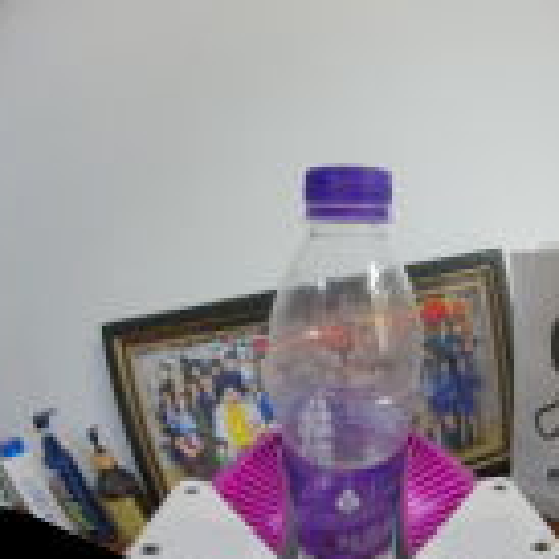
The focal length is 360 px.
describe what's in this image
A clear plastic bottle with a purple cap and label is held between magenta ribbed gripper fingers, with a framed group photo, some pump bottles and a pale wall behind it.

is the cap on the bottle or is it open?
The cap is on, so the bottle is closed.

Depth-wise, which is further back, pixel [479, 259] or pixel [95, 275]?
pixel [95, 275]

